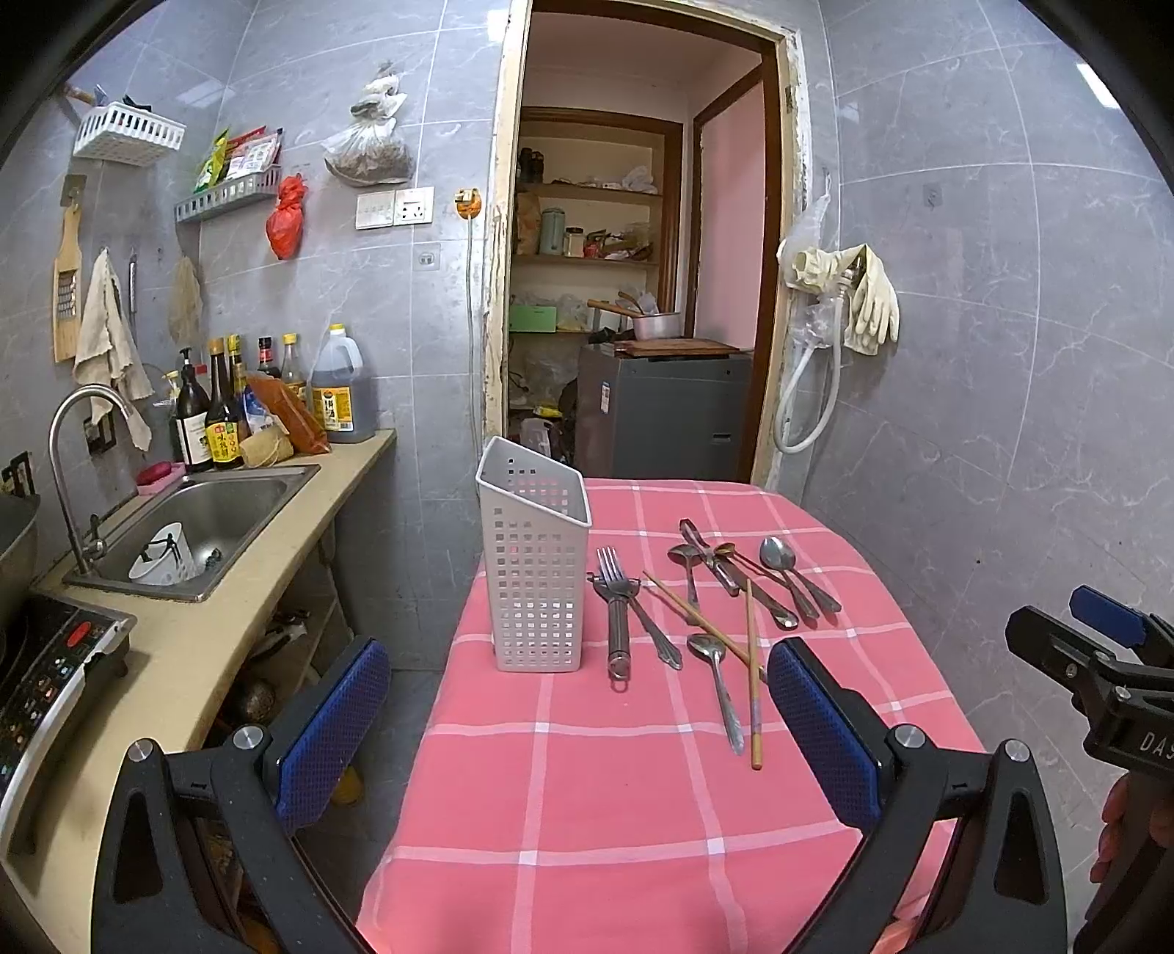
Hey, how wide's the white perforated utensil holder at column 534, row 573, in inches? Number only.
2.8
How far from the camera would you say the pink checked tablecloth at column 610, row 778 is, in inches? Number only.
10.0
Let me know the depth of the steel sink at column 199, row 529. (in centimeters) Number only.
65.7
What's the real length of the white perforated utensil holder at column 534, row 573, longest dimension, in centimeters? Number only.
19.2
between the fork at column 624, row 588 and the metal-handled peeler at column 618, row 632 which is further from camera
fork
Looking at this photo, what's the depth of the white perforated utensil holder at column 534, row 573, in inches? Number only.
12.4
